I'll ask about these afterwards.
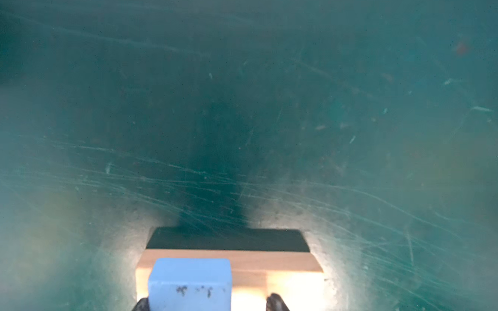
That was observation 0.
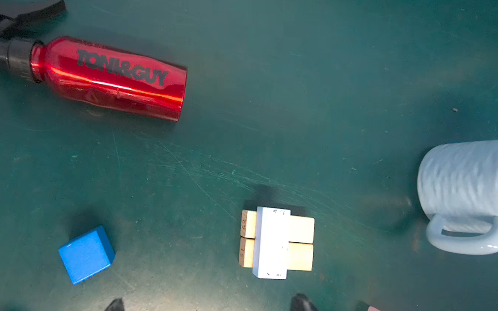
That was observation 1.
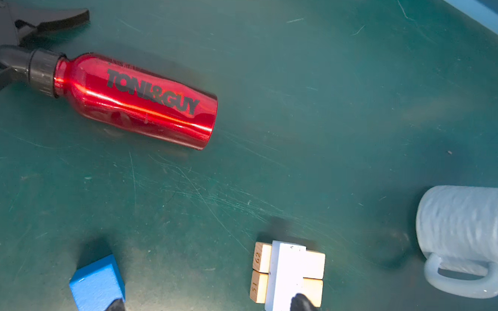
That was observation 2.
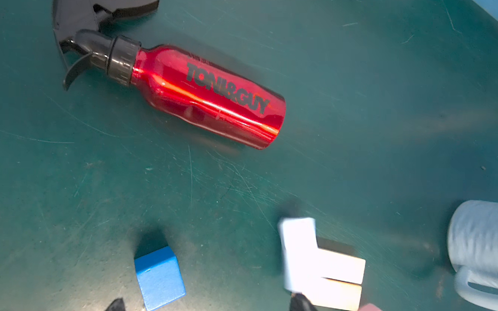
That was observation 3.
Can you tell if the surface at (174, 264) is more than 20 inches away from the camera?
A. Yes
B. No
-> B
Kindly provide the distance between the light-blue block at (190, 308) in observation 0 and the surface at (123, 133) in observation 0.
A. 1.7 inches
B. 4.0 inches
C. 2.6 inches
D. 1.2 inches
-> C
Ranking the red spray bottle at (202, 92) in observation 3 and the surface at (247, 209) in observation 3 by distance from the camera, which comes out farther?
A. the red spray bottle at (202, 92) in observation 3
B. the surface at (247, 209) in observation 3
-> B
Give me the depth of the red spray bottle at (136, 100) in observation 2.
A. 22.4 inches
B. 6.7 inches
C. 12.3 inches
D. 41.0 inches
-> B
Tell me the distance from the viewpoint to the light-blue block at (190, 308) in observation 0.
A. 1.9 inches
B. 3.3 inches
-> B
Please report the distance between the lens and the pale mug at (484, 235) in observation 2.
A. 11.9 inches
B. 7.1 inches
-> A
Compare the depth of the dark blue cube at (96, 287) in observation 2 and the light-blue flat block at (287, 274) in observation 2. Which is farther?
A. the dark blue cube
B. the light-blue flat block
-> B
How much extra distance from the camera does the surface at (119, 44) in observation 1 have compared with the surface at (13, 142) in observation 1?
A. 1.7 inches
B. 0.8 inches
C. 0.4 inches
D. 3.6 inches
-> A
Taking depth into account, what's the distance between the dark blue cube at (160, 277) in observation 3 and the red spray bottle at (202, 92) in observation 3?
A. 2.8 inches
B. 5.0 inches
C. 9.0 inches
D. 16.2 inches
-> B
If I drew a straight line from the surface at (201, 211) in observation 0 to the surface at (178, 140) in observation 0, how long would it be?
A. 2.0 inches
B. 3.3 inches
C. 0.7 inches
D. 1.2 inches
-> D
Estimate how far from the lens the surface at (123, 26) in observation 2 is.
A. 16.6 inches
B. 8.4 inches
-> B
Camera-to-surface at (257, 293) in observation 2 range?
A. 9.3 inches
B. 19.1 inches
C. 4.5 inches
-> A
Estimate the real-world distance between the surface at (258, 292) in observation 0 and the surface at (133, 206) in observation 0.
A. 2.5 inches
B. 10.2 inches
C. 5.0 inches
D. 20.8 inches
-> A
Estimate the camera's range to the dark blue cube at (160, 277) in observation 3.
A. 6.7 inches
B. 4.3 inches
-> A
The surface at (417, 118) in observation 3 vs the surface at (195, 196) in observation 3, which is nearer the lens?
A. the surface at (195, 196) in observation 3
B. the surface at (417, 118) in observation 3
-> A
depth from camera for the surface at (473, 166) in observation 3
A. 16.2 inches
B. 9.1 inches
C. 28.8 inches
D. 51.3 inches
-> A
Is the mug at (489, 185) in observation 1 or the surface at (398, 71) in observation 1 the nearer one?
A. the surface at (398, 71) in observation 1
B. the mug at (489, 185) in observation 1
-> B
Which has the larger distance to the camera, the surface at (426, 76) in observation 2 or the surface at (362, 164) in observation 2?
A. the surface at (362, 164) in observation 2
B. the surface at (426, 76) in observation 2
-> B
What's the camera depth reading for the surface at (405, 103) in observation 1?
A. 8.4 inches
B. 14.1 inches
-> B
